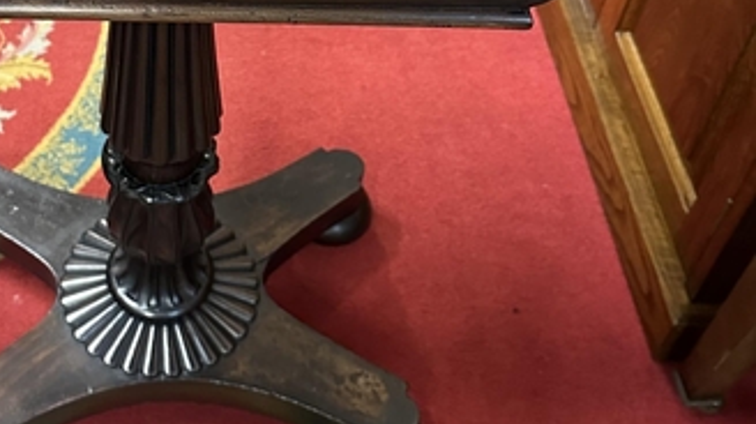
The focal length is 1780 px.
Which is further into the scene, pixel (49,111) or pixel (141,116)?
A) pixel (49,111) B) pixel (141,116)
A) pixel (49,111)
Would pixel (305,61) be farther from the viewpoint than pixel (533,349)?
A) Yes B) No
A) Yes
Please compute the straight-line distance between pixel (533,349) and the carved shell rosette at (153,332).
A) 130cm B) 32cm C) 65cm
B) 32cm
I want to know how far the carved shell rosette is from the camera.
A) 398cm B) 234cm C) 81cm D) 138cm
D) 138cm
